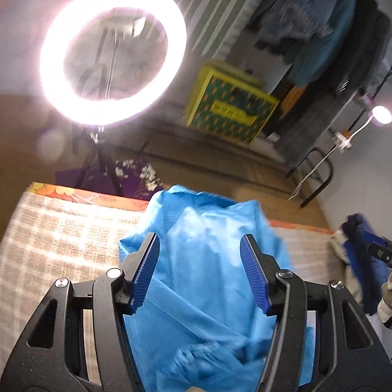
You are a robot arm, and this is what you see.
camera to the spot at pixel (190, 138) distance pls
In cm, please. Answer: Roughly 108.1 centimetres.
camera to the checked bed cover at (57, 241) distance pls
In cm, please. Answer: Roughly 23.9 centimetres.
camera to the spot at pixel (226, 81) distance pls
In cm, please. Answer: Roughly 62.2 centimetres.
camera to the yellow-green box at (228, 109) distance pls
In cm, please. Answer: Roughly 71.2 centimetres.
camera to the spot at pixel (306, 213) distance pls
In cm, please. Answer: Roughly 125.2 centimetres.
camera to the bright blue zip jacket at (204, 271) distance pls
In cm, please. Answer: Roughly 28.1 centimetres.
